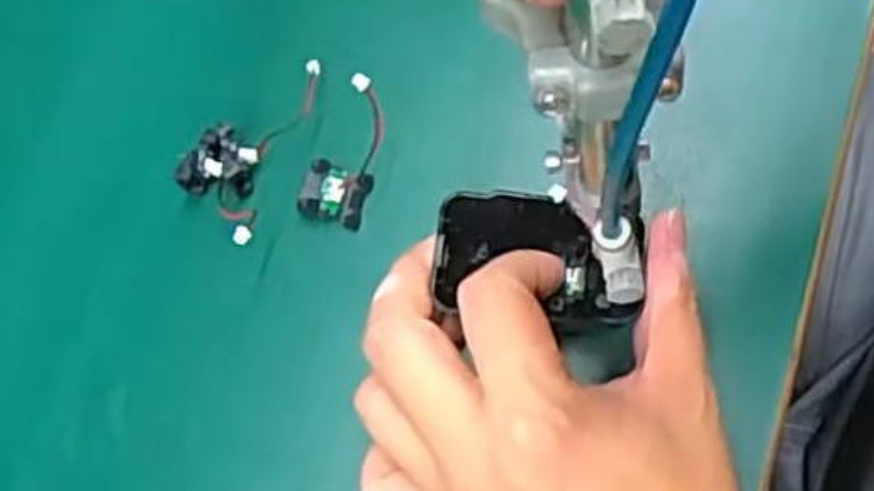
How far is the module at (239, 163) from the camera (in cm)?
38.8
